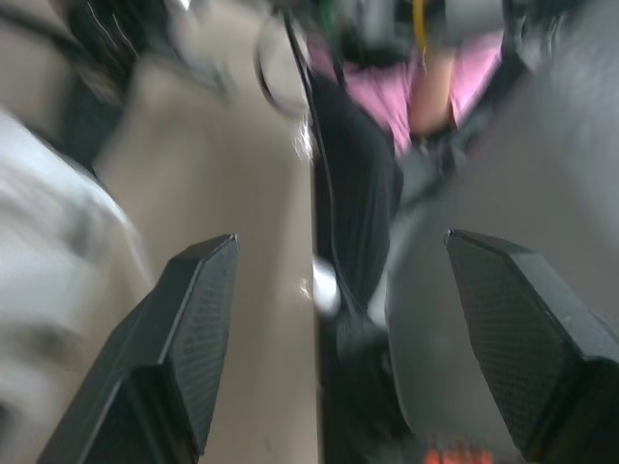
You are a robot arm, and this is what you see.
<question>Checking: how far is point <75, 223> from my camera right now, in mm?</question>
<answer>192mm</answer>
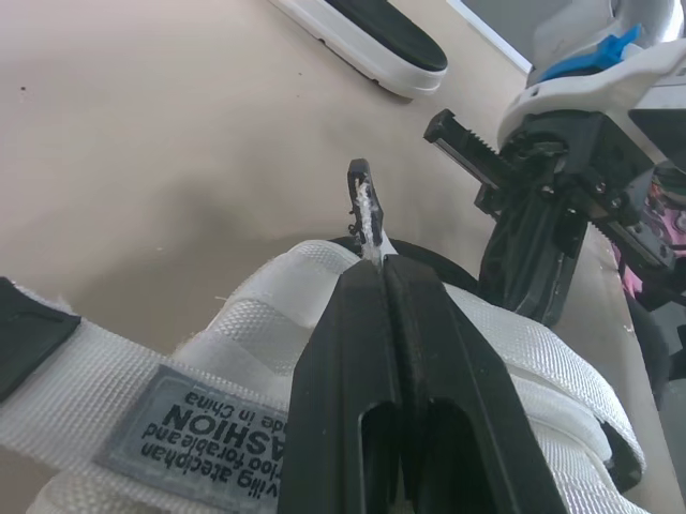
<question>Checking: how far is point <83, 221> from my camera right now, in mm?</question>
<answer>124mm</answer>
